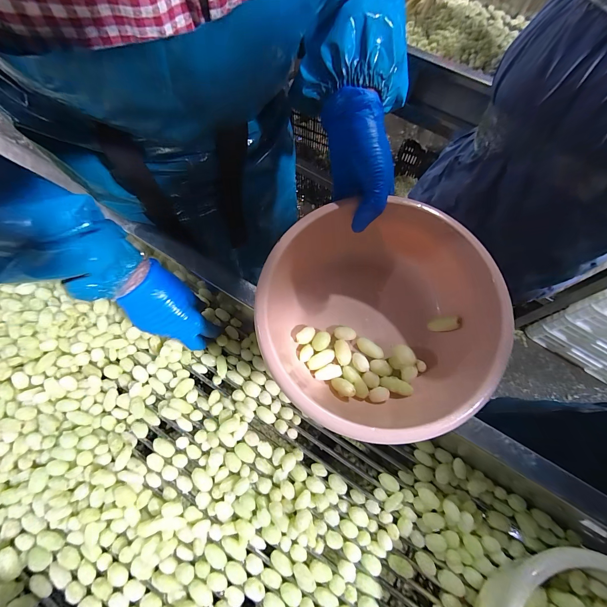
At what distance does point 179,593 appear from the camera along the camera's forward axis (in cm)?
31.8

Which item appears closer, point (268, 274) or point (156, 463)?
point (268, 274)

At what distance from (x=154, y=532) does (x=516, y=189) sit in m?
0.708

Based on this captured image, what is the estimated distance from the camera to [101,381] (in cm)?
40.1

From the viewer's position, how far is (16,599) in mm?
310

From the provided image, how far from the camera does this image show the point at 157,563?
12.78 inches

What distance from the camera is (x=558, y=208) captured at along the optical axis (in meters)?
0.409

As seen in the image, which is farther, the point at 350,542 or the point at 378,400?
the point at 350,542

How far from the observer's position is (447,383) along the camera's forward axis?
291 mm

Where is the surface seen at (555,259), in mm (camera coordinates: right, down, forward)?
(411, -72, 453)

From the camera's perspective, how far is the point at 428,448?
38.4 centimetres

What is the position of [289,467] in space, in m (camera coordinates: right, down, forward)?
(-0.018, 0.213, 0.362)

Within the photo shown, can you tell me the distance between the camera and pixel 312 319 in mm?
348

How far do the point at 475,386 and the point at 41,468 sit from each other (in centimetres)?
51.3

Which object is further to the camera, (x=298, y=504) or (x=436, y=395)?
(x=298, y=504)

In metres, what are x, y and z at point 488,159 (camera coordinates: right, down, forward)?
(0.312, -0.243, 0.469)

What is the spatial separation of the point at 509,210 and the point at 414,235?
27.6cm

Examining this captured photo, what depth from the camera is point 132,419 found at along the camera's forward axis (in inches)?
15.52

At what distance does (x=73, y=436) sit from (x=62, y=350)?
126 millimetres

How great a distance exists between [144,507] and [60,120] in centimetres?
45.4

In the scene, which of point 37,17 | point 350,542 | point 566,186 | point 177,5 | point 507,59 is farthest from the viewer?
point 507,59

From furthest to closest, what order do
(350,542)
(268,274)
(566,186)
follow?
(566,186), (350,542), (268,274)

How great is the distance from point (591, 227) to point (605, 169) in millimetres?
92
